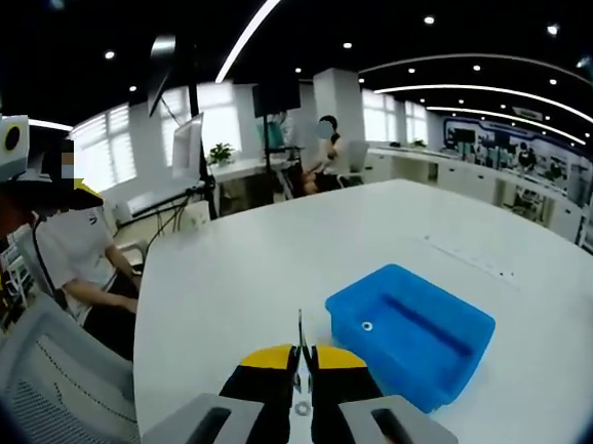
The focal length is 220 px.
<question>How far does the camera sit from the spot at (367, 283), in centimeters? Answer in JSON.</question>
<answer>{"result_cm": 24.5}</answer>
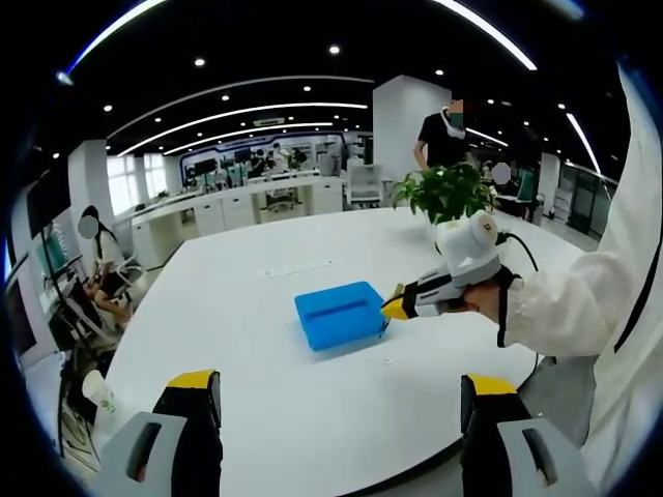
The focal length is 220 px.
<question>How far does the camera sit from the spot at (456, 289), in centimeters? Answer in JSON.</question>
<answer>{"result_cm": 23.5}</answer>
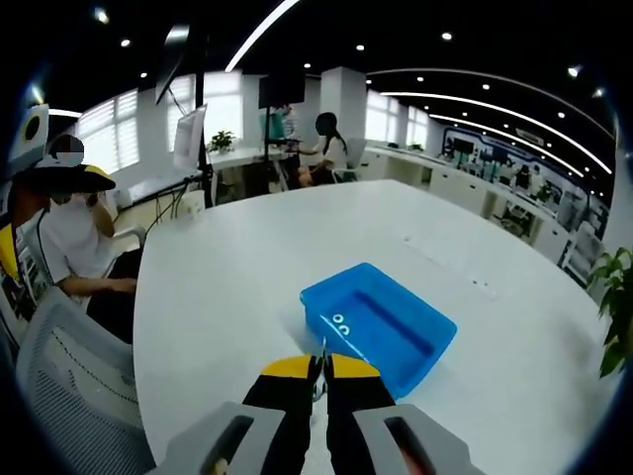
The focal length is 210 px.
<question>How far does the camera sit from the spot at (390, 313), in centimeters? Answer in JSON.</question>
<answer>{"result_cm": 27.6}</answer>
